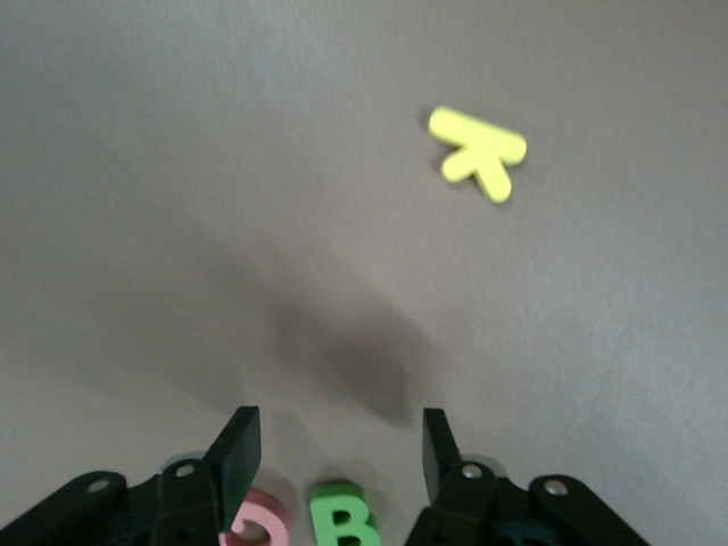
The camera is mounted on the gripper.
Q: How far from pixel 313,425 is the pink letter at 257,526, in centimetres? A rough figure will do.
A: About 5 cm.
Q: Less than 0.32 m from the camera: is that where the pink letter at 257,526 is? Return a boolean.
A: True
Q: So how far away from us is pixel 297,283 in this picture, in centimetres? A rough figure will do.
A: About 16 cm.
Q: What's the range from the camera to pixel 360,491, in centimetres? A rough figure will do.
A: About 17 cm.
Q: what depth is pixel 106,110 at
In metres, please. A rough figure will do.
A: About 0.16 m.
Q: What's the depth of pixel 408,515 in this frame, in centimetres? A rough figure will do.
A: About 18 cm.
